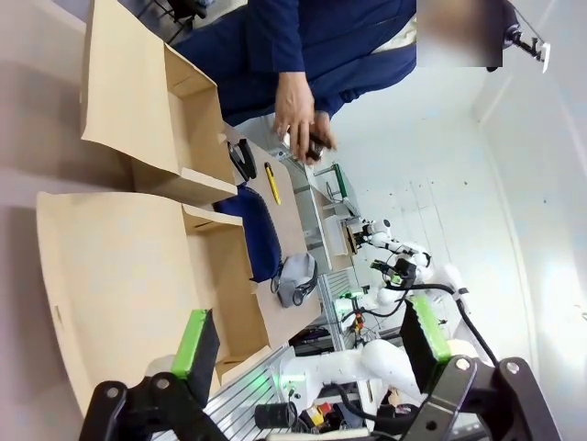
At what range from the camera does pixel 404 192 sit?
3628 millimetres

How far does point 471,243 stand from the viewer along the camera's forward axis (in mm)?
3292

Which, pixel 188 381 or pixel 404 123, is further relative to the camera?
pixel 404 123

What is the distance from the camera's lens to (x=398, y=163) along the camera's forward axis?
12.129 feet

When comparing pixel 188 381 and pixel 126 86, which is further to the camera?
pixel 126 86

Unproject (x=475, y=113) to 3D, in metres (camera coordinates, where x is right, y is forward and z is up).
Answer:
(2.227, 3.492, 1.366)

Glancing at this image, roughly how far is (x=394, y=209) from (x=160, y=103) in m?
3.483

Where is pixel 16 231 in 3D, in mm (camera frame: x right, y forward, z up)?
(-280, 254, -7)

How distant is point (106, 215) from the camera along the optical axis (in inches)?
11.84

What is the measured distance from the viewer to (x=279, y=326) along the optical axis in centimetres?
82.0

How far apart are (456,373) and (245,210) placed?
2.205 ft

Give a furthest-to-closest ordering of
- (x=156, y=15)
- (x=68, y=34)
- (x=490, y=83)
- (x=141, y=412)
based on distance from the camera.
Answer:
(x=490, y=83) > (x=156, y=15) > (x=68, y=34) > (x=141, y=412)

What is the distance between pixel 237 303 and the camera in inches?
22.98

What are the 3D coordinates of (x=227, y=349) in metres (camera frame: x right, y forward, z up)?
(-0.119, 0.571, -0.226)

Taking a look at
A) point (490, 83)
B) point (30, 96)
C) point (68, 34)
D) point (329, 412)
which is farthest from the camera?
point (490, 83)

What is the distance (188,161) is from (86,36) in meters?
0.374

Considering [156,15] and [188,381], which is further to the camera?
[156,15]

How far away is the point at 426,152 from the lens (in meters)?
3.619

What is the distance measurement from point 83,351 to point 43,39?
400 mm

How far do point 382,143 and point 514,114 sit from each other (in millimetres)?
1599

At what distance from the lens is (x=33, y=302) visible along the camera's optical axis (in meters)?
0.255

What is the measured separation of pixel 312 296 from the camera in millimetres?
1163

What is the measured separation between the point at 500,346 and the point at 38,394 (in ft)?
12.902
